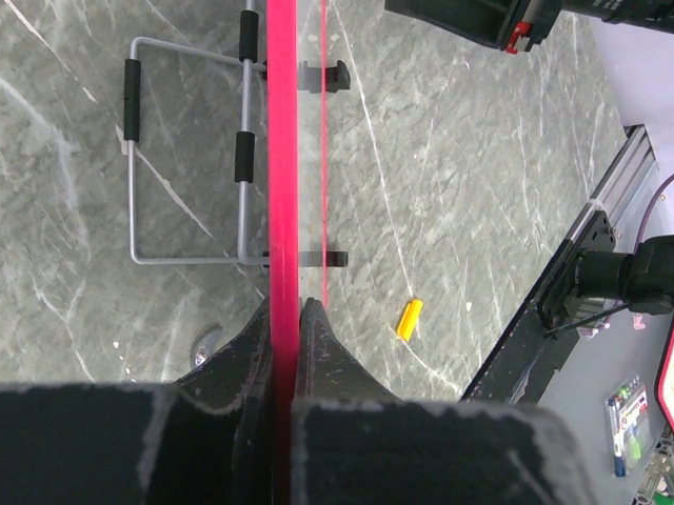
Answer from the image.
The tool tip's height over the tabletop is 203mm.
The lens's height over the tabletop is 331mm.
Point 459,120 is 0mm above the tabletop.
